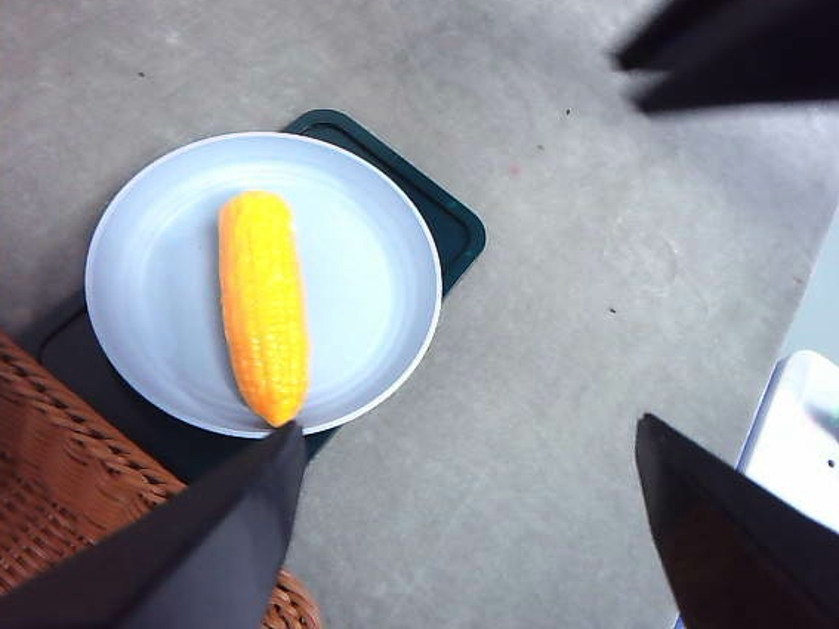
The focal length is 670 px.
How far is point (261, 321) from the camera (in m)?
0.382
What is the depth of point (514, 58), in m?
0.599
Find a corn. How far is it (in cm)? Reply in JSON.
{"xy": [259, 273], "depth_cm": 39.5}
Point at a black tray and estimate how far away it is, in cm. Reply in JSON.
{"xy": [62, 341], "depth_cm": 38.0}
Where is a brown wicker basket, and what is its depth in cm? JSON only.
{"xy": [68, 480], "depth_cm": 32.2}
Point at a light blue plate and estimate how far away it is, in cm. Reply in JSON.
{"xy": [364, 240], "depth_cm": 46.3}
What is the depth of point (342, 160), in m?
0.462
